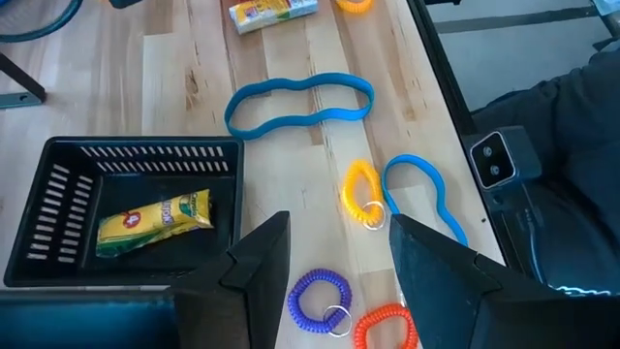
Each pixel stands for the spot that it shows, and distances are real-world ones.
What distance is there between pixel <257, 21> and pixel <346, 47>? 10.3 centimetres
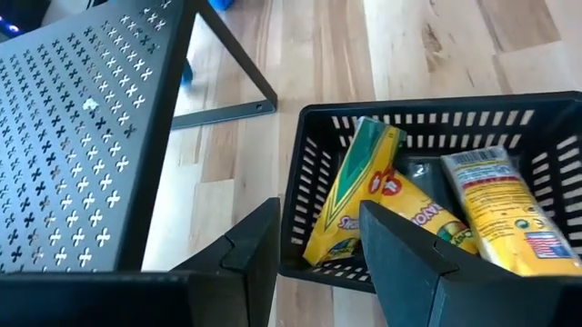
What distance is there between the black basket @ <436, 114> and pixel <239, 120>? 18.4 centimetres
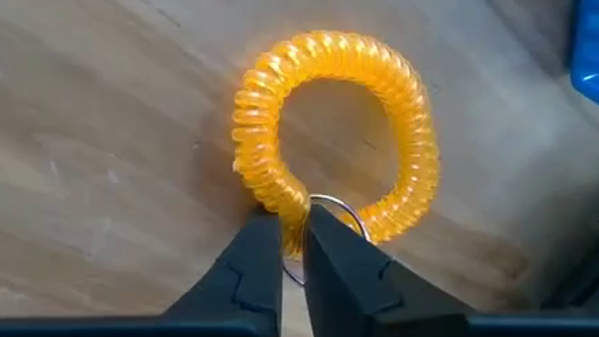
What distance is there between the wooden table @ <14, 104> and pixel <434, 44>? 8.8 centimetres
